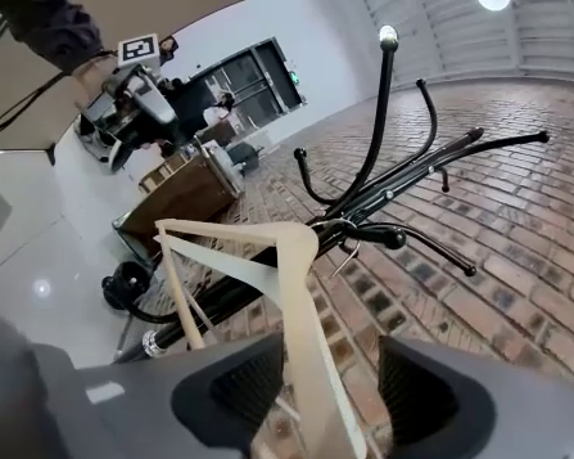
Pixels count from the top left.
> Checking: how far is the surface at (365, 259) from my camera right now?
48.5 cm.
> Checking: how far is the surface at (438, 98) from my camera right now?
156.8 cm.
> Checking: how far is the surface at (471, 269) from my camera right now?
22.3 cm.
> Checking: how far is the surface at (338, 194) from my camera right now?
86.1 cm.
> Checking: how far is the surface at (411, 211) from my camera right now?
52.1 cm.
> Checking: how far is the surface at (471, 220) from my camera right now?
36.5 cm.
